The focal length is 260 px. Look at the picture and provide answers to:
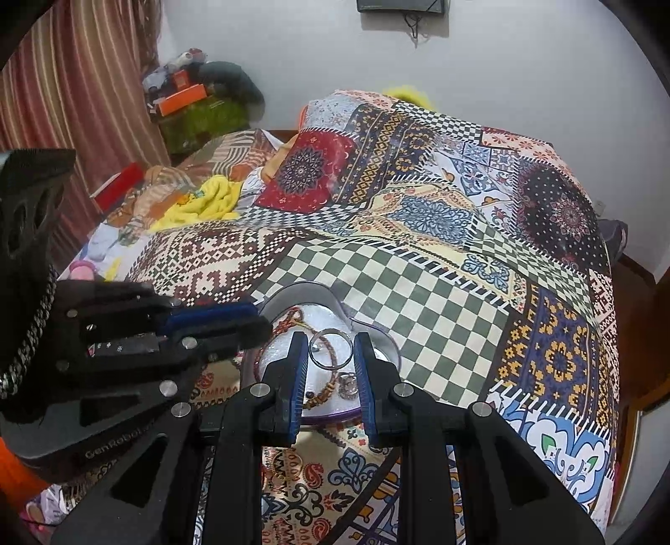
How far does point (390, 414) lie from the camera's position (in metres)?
0.070

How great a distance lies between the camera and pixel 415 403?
0.231ft

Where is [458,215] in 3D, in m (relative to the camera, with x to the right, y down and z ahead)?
(0.177, -0.082, 0.309)

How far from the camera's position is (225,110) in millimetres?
1245

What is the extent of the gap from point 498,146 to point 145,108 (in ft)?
6.233

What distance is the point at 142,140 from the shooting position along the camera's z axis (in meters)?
1.211

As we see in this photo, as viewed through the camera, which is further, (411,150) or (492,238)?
(411,150)

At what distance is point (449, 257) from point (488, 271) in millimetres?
41

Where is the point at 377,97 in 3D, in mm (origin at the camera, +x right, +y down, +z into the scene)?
(133, -475, 554)

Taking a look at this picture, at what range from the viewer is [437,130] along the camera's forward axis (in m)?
0.519

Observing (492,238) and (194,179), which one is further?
(194,179)

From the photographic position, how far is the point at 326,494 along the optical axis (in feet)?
0.378

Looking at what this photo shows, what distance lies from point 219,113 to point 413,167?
1.376 m

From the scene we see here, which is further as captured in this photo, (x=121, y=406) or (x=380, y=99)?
(x=380, y=99)

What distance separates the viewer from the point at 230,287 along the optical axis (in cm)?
23.3

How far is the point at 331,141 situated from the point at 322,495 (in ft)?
1.782

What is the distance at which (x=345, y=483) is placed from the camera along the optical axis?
0.395ft

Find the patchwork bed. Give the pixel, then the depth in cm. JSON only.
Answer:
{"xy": [419, 294], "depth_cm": 20.0}
